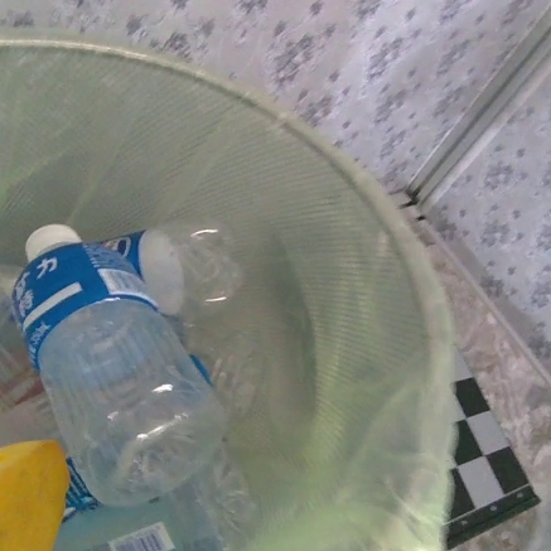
Q: how far are the fingertips from the bin seen at (378, 230) (centimetres)? No need to be exact. About 18 cm.
